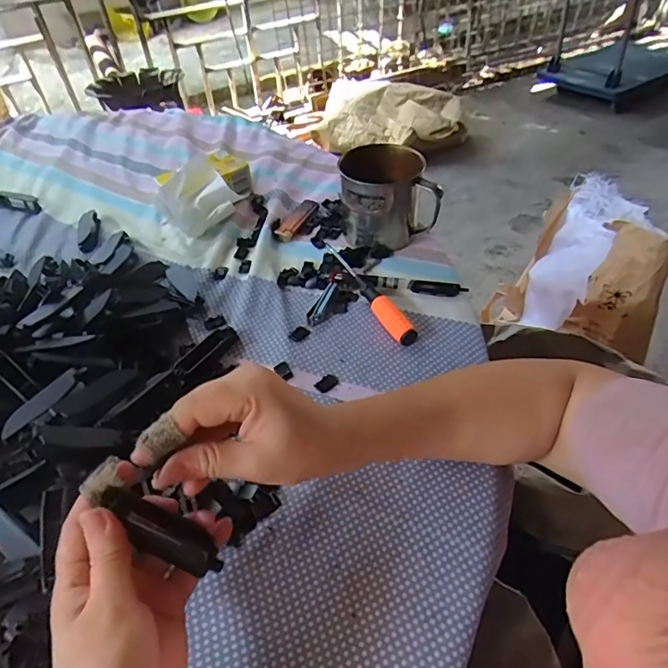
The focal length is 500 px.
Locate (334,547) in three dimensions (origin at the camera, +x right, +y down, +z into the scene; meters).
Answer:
(0.000, 0.149, 0.346)

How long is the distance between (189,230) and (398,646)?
0.470 metres

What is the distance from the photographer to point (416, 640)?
0.307m

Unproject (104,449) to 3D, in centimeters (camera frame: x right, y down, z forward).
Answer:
(-16.8, 8.4, 36.2)

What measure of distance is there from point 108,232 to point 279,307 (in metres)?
0.276

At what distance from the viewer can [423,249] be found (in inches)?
22.69

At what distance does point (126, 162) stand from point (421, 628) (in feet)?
2.391

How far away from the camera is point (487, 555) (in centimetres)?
34.0

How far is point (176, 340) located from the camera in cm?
48.0

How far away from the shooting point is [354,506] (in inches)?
14.38

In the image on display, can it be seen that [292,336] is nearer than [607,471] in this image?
No

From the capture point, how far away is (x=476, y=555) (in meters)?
0.339

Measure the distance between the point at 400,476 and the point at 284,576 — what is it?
0.110 m

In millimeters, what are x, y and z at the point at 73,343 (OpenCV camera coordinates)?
(-220, 8, 420)

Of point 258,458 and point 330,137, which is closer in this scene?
point 258,458

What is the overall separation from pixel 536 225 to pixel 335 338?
1867 mm

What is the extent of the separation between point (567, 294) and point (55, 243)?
85.7 cm

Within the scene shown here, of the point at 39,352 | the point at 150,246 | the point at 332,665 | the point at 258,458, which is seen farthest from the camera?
the point at 150,246

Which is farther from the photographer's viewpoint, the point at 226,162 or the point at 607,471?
the point at 226,162

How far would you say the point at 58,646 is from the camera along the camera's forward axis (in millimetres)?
237

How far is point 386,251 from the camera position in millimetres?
571

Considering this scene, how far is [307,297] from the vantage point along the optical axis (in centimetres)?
52.5

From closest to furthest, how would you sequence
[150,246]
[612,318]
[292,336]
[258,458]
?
1. [258,458]
2. [292,336]
3. [150,246]
4. [612,318]
